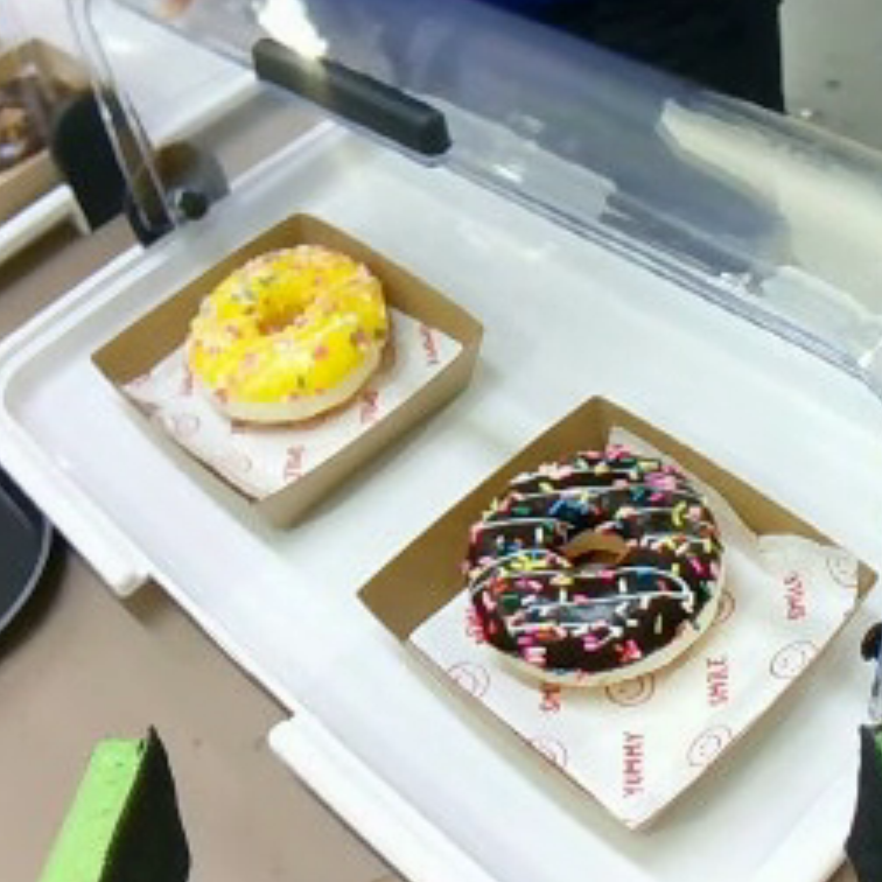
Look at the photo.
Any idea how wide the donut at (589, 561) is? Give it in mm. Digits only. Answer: 91
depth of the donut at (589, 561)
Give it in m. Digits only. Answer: 0.455
